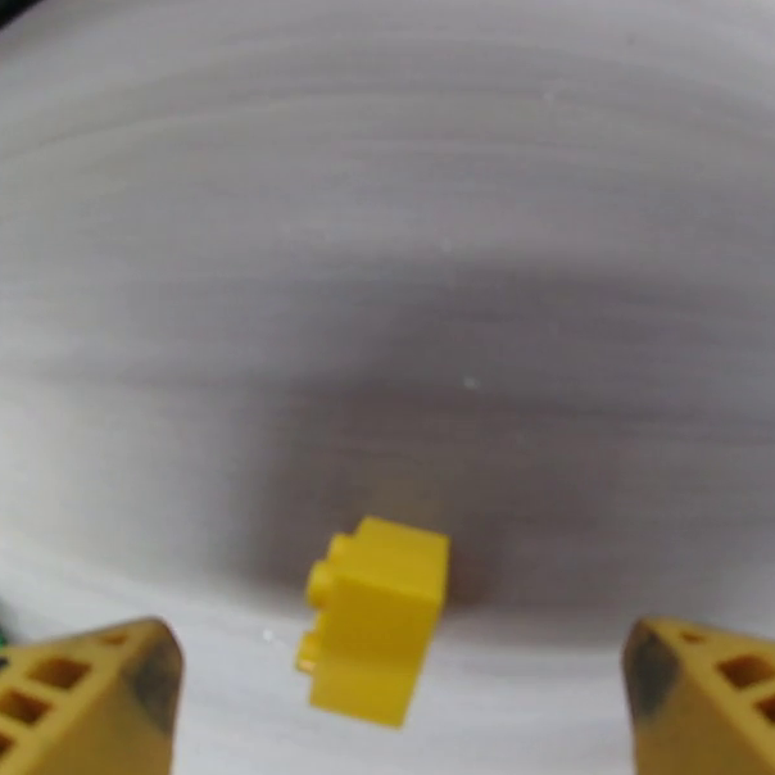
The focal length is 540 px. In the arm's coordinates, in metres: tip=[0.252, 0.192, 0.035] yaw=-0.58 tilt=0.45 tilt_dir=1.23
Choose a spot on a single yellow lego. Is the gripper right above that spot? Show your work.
Single yellow lego: pixel (377, 616)
Going straight down, the gripper lands at: (421, 660)
Offset right in the image ≈ -0.007 m
Offset up in the image ≈ 0.011 m
Image right, in the arm's axes = (cos(yaw), sin(yaw)) = (cos(-0.58), sin(-0.58)) = (0.836, -0.548)
Image up, in the arm's axes = (-sin(yaw), cos(yaw)) = (0.548, 0.836)
Move = offset right * image right + offset up * image up = -0.007 * (0.836, -0.548) + 0.011 * (0.548, 0.836) = (0.000, 0.013) m
Goal = tip + move = (0.252, 0.192) + (0.000, 0.013) = (0.252, 0.205) m
Length of the move = sqrt(0.000^2 + 0.013^2) = 0.013 m
Lined up (within 0.02 m)? 0.013 < 0.02, so yes
